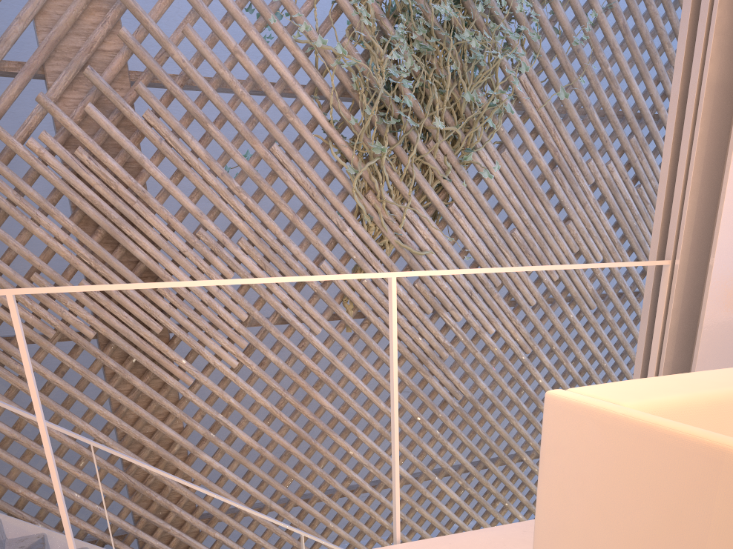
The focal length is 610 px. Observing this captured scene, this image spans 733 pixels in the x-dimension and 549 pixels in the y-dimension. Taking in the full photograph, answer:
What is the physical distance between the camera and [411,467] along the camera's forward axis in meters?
2.78

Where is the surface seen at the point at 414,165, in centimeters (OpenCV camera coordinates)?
(19, -39, 270)

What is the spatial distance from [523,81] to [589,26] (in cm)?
37

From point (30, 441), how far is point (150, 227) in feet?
2.75

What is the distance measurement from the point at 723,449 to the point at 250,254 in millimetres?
2048

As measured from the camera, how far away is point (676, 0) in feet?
10.9

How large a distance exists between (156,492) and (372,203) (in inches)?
55.4

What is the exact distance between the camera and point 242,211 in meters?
2.40

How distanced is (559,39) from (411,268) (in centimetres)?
110

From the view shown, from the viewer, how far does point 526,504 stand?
9.89 feet

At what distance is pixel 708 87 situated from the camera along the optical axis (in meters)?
1.24

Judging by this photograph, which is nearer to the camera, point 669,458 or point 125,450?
point 669,458

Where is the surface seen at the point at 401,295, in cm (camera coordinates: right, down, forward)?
(15, 9, 268)

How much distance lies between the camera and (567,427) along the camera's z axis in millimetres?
714

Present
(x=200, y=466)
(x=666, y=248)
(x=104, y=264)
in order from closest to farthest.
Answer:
(x=666, y=248)
(x=104, y=264)
(x=200, y=466)

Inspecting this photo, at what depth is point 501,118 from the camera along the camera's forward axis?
2.80 m

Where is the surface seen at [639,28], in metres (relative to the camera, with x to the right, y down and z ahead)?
(1.16, -0.96, 3.18)

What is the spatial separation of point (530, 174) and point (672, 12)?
946 mm

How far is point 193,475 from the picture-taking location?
7.50 feet

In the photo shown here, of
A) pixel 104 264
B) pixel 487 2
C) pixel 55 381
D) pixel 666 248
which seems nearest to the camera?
pixel 666 248

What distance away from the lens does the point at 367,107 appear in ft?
8.36

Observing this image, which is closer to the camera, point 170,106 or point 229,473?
point 229,473

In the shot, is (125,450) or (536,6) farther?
(536,6)
